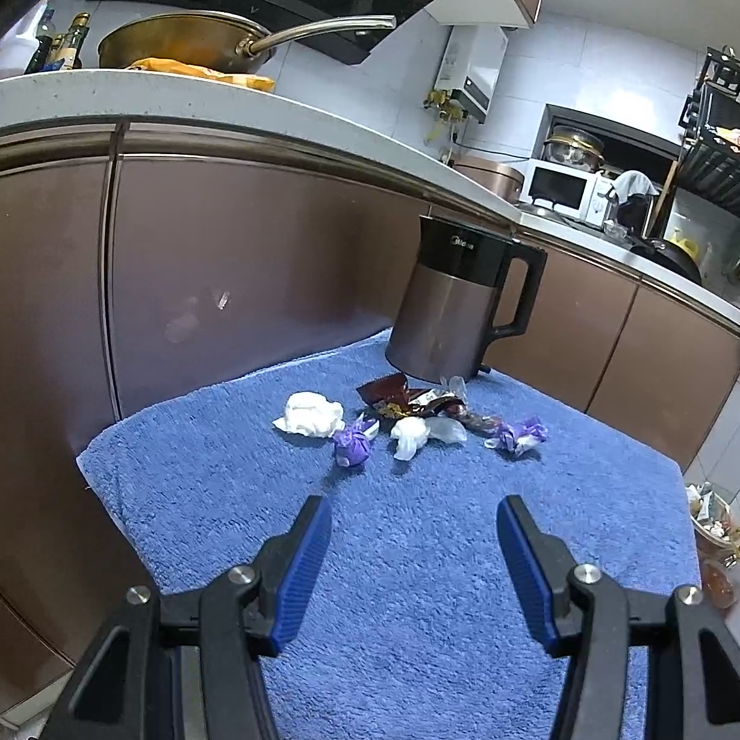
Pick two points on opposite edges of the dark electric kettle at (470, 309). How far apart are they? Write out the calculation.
True size ≈ 19.9 cm
Endpoints: (404, 292), (527, 324)
Size in pixels = √((527 − 404)² + (324 − 292)²) = 127 px
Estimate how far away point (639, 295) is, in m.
0.98
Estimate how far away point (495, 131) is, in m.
1.44
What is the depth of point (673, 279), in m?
0.90
